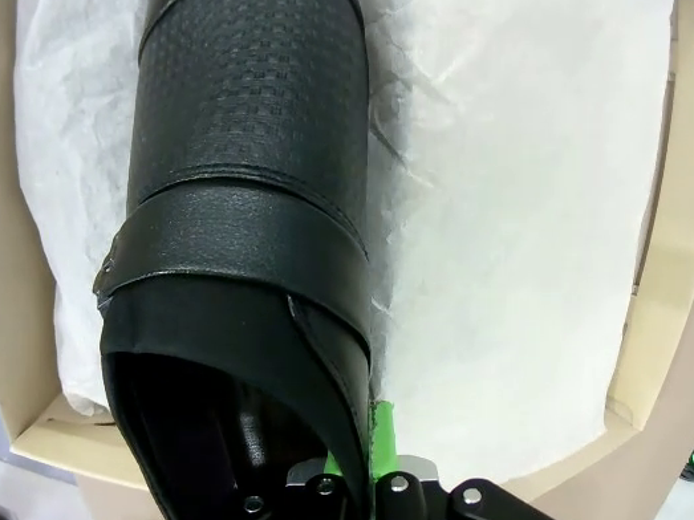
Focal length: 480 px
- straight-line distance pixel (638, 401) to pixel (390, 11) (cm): 30
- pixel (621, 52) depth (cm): 20
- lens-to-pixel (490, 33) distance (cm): 15
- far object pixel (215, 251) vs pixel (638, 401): pixel (638, 401)
